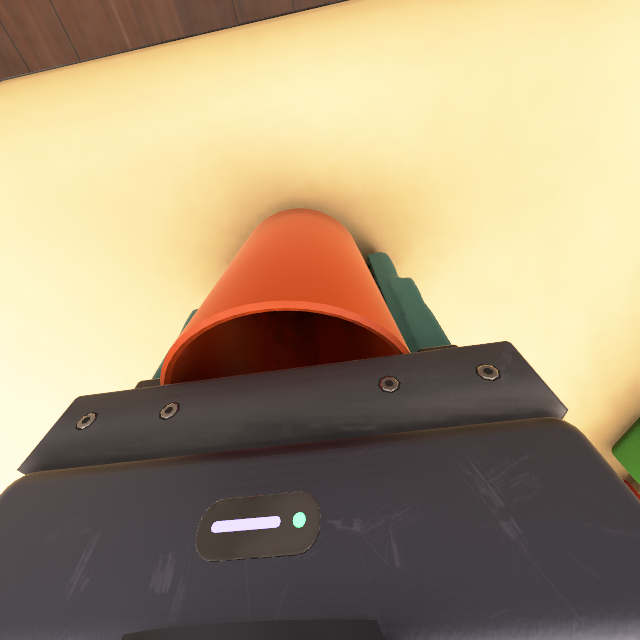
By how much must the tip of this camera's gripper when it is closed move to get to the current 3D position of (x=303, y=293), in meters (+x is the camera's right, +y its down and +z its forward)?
(0.005, 0.016, -0.090)

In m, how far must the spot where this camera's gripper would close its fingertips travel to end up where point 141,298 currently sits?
0.097

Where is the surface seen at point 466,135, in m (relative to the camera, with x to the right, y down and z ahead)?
(0.062, -0.078, 0.117)

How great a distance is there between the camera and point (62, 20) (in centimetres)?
61.6

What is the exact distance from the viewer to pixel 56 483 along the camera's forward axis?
0.174 feet

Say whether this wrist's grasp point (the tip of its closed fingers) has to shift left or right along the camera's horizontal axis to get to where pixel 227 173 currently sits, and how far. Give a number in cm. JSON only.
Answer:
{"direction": "left", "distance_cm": 3.3}

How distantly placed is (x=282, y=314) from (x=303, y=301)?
0.337 feet

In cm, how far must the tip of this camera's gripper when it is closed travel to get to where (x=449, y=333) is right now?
10.5

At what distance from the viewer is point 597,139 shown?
119 mm

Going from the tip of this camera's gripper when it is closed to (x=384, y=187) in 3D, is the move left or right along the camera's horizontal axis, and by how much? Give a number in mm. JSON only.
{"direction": "right", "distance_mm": 39}

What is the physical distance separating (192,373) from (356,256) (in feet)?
0.227

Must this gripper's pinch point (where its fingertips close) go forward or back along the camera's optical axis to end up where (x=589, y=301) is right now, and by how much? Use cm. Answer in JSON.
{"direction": "forward", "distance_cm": 1.9}

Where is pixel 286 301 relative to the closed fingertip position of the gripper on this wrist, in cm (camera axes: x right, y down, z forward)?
(0.1, 1.8, -9.3)

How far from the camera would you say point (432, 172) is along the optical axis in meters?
0.125

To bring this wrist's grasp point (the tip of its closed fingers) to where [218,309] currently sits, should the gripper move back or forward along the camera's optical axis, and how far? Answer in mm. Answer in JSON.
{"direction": "back", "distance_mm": 90}

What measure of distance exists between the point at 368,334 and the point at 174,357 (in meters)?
0.077

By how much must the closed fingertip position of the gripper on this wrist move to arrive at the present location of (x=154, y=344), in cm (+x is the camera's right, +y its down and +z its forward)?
(-10.1, 3.8, 3.2)

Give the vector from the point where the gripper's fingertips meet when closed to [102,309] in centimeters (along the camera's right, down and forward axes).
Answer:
(-12.2, 1.5, 1.4)

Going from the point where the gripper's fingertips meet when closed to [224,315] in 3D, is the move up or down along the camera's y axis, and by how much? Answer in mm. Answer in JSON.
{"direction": "down", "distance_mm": 20}

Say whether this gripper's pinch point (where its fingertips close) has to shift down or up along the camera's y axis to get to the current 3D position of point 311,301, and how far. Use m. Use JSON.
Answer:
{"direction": "down", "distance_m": 0.018}
